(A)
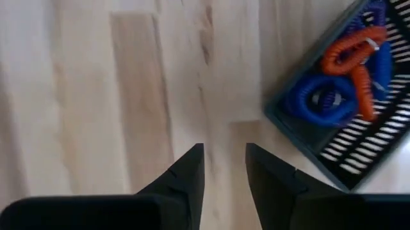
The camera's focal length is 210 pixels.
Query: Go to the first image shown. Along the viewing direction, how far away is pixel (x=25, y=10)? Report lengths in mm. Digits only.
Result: 170
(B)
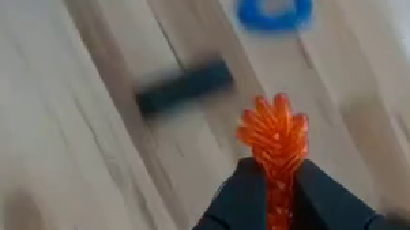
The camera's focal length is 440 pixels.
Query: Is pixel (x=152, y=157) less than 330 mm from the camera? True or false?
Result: true
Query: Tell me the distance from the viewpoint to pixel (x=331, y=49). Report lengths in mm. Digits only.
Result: 298
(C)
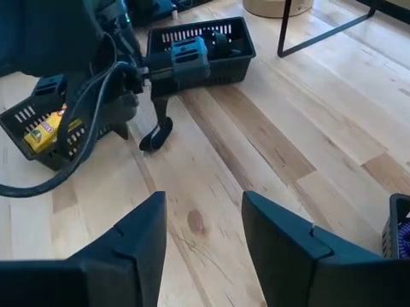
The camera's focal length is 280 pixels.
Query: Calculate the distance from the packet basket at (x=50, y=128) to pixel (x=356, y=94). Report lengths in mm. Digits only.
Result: 417
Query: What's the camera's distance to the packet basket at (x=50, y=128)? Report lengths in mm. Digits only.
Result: 344
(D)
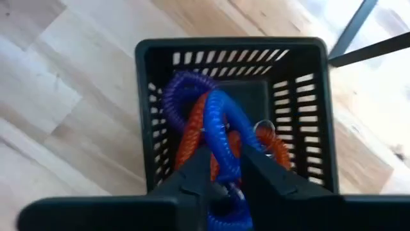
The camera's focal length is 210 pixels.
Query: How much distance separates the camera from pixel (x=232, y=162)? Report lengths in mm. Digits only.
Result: 108
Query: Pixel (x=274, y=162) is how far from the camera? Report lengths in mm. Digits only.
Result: 82
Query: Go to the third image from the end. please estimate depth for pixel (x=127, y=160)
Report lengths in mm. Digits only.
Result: 242
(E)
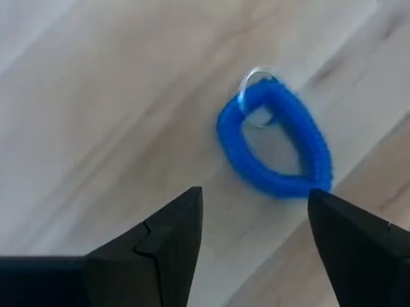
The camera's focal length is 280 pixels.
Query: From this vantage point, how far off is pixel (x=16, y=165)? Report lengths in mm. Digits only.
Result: 120
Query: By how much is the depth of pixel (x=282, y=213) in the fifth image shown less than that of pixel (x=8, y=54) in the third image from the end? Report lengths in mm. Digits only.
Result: 29
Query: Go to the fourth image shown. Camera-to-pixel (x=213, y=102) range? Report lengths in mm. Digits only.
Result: 119
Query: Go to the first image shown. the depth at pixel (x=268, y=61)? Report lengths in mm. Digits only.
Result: 200
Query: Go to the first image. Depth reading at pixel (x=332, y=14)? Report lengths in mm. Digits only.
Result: 202
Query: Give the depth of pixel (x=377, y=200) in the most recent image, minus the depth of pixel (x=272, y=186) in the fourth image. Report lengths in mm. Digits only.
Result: 57
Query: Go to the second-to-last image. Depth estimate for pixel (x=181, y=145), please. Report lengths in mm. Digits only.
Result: 122
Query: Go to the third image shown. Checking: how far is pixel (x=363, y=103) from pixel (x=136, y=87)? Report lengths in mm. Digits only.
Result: 317
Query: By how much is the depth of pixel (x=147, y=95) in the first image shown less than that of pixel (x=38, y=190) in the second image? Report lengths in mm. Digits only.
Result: 35
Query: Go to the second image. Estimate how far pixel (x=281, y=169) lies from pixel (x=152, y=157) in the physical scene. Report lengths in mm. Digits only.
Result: 157
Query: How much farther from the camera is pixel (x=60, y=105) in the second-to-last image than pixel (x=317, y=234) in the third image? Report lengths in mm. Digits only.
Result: 79
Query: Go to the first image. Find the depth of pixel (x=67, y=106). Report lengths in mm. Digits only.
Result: 183
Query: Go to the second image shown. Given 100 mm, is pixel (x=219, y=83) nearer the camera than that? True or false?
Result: false
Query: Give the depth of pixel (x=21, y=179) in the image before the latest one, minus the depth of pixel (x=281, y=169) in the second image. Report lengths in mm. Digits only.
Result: 50
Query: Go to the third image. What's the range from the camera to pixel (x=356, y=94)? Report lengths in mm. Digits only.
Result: 400
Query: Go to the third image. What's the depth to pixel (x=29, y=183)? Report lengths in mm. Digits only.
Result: 347
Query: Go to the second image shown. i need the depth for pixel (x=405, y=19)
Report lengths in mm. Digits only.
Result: 326
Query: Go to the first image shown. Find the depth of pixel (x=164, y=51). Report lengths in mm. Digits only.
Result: 188
